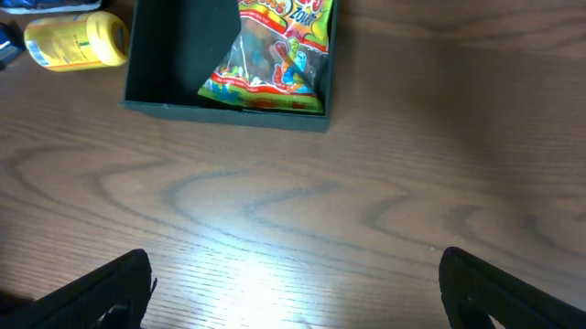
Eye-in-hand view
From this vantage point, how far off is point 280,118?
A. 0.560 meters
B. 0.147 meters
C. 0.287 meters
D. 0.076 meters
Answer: C
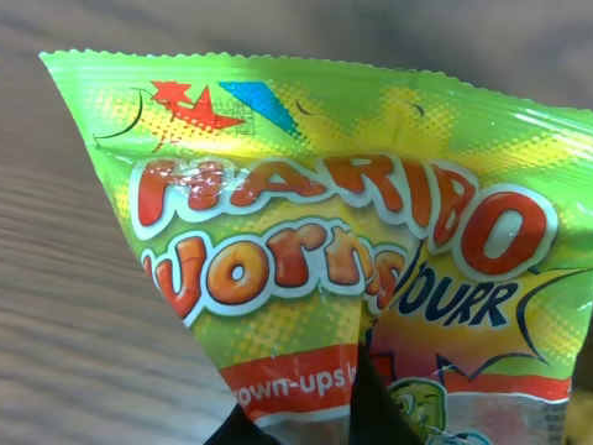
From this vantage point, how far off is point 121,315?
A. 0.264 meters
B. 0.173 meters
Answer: B
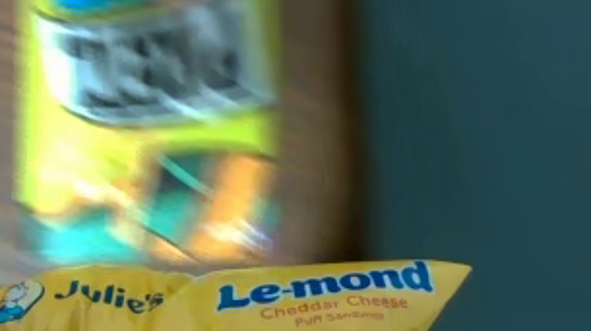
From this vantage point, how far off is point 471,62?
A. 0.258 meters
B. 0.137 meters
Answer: A
